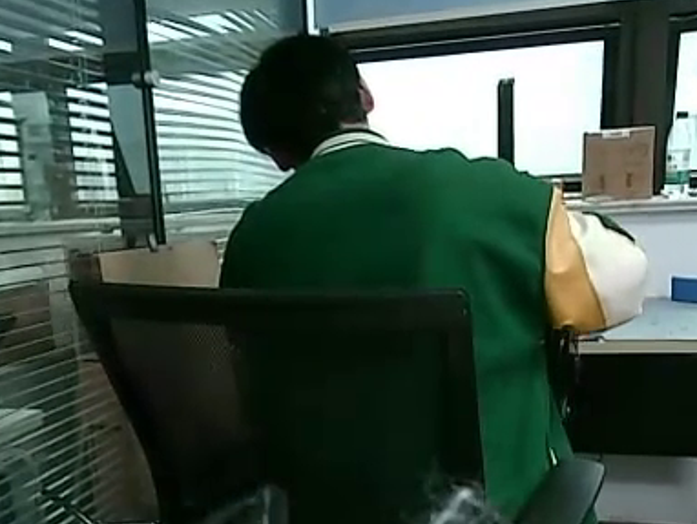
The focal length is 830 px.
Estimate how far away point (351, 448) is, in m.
0.803
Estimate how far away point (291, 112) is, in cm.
106.5
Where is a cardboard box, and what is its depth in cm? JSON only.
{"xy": [615, 156], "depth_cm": 193.6}
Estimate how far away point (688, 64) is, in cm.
197.0
